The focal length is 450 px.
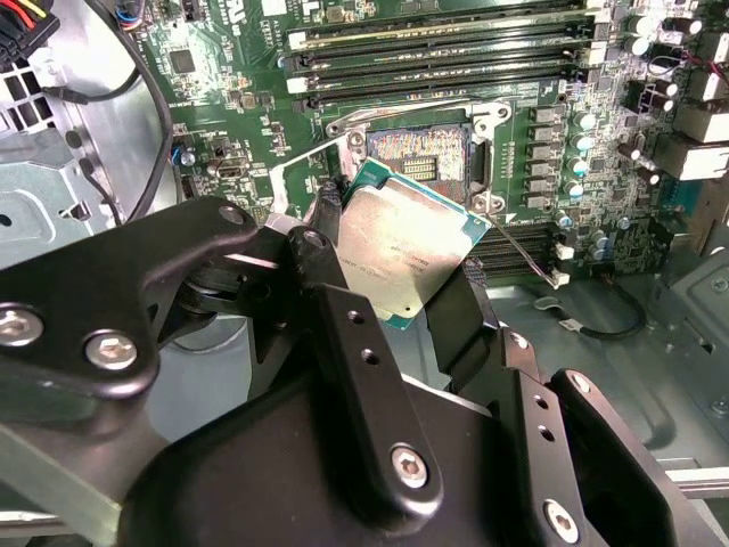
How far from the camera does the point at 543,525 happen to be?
0.07m

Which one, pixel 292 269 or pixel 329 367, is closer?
pixel 329 367

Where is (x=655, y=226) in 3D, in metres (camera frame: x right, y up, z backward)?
(0.185, 0.028, -0.282)

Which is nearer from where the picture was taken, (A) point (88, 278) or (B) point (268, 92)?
(A) point (88, 278)

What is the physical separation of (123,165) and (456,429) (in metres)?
0.27

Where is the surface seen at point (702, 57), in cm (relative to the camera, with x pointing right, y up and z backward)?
(17.2, 10.8, -22.6)

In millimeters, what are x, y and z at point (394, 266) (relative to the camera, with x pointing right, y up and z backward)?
(10, 2, -146)

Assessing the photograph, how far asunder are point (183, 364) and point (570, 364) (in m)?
0.23

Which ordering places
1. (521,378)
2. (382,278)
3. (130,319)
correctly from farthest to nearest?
(382,278)
(521,378)
(130,319)

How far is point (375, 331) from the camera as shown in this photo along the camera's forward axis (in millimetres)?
88

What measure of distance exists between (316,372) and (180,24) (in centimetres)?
22.0

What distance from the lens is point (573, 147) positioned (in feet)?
0.85

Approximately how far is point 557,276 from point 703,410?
10.5 centimetres

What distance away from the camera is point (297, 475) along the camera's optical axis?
6.3 cm

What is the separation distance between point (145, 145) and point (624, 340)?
1.014 ft

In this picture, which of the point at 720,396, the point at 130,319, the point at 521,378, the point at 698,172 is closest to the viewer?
the point at 130,319

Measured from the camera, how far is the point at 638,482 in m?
0.09

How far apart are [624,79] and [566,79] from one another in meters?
0.03

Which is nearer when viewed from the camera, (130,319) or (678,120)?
(130,319)

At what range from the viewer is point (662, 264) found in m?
0.30

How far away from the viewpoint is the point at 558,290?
30.8cm

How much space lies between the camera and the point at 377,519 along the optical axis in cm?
6.0

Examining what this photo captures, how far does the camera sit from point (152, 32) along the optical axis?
8.97 inches
